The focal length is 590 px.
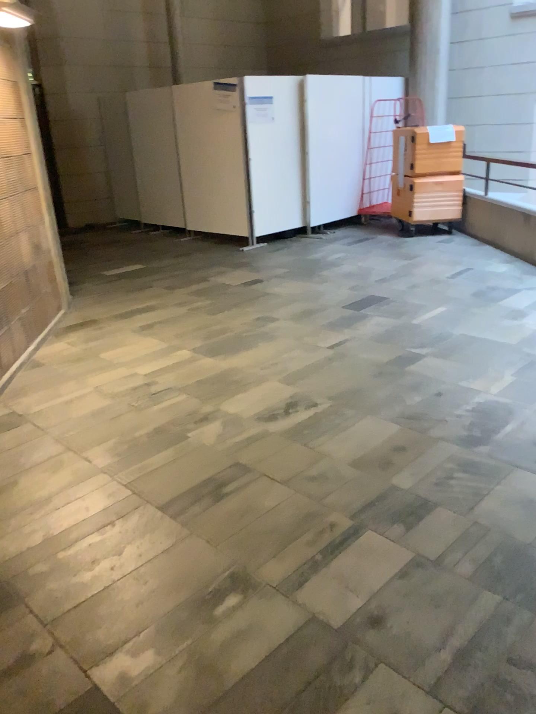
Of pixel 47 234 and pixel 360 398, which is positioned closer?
pixel 360 398

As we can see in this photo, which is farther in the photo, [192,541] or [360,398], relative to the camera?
[360,398]

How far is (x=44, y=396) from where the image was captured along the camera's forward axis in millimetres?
3531

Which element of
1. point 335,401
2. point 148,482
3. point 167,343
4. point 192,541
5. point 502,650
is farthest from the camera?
point 167,343

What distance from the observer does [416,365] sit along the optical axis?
3643 mm

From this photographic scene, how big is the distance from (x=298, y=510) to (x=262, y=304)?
2815 millimetres

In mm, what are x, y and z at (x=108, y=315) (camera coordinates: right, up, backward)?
(-1309, 282, -4918)

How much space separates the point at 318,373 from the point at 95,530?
1.72m

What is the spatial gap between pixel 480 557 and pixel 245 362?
2101mm

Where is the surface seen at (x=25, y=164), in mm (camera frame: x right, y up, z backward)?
(-1673, 1279, -4109)

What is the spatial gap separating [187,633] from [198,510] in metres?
0.63

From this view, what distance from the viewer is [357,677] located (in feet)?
5.40

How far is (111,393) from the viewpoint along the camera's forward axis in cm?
352

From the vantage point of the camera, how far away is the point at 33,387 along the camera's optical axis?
3650 mm

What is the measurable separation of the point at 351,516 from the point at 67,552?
108 cm

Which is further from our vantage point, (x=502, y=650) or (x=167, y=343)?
(x=167, y=343)

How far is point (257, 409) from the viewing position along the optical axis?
3.22m

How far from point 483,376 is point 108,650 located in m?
2.52

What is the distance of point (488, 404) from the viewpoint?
3.12 m

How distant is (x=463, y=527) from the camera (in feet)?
7.23

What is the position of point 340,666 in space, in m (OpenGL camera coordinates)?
(0.21, -0.90, -1.68)

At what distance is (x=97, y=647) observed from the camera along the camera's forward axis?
1.79 metres

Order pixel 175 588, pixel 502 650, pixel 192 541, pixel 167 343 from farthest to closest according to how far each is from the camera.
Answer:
pixel 167 343 → pixel 192 541 → pixel 175 588 → pixel 502 650
